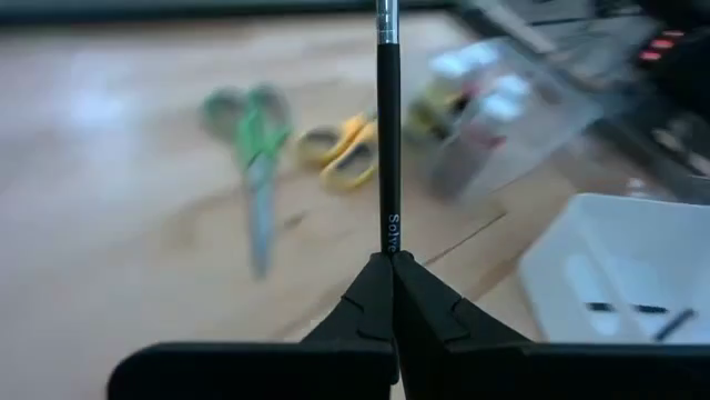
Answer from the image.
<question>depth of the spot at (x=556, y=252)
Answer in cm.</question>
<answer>around 28.5 cm</answer>
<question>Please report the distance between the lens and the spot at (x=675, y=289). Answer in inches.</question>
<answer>around 13.9 in</answer>
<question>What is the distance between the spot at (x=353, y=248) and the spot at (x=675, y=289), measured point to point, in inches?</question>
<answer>around 13.0 in</answer>
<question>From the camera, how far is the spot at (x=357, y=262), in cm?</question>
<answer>around 28.0 cm</answer>
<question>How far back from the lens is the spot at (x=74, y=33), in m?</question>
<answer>around 0.340 m</answer>
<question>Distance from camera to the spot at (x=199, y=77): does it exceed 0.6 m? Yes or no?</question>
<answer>no</answer>
